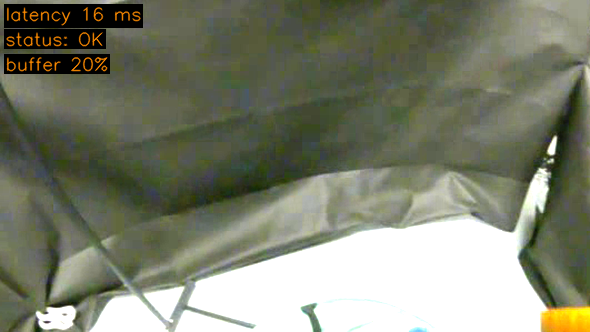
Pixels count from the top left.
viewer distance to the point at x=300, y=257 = 105.1 centimetres.
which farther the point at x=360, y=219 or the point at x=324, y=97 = The point at x=360, y=219.
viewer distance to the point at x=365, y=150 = 83.0 centimetres.
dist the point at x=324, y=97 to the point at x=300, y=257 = 58.2 centimetres.
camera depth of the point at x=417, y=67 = 66.6 centimetres.
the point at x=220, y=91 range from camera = 67.2 centimetres.
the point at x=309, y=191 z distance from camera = 94.2 centimetres.
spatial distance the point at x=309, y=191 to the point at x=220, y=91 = 40.8 centimetres.
